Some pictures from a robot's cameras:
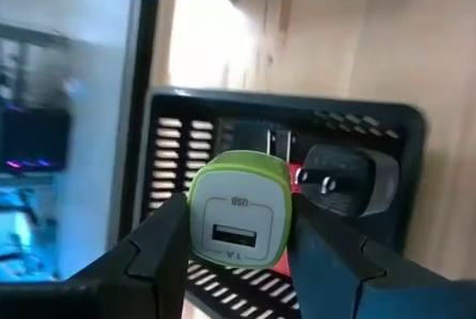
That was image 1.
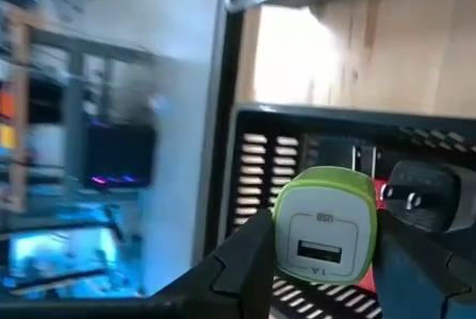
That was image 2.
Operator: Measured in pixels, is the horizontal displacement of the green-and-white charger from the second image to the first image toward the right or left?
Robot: Left
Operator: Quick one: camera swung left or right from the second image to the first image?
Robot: Right
